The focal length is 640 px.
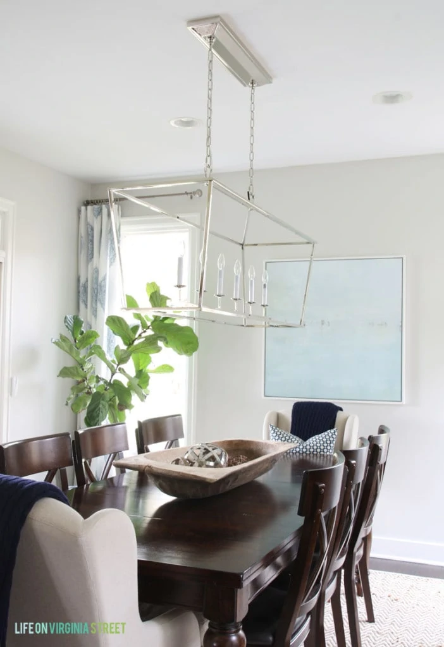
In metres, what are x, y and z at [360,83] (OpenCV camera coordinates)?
(0.71, -1.24, 3.28)

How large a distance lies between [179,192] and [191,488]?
3362 millimetres

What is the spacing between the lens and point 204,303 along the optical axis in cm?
501

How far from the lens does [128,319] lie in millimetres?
5422

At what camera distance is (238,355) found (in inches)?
195

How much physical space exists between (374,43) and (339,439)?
90.1 inches

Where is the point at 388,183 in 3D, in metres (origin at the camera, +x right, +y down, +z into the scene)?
(1.19, -1.01, 4.58)

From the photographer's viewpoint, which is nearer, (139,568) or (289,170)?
(139,568)

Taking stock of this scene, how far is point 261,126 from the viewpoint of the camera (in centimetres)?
398

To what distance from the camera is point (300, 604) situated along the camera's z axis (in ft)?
6.63

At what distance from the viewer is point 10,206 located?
14.8 feet

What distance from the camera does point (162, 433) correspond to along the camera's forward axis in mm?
3551

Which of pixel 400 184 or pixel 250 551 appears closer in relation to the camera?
pixel 250 551

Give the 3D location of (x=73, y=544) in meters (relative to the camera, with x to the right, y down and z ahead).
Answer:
(-0.32, 0.47, 1.36)

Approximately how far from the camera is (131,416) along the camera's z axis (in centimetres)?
532

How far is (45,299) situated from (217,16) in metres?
2.87

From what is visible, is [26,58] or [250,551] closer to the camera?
[250,551]

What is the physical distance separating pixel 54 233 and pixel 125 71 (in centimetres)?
209

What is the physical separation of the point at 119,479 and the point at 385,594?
74.9 inches

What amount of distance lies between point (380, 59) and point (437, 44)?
0.27 meters

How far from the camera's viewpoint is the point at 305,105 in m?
3.60

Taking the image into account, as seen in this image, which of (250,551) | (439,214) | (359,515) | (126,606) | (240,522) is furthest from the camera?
(439,214)

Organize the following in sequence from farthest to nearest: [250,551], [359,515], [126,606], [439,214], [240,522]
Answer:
[439,214] > [359,515] > [240,522] > [250,551] > [126,606]
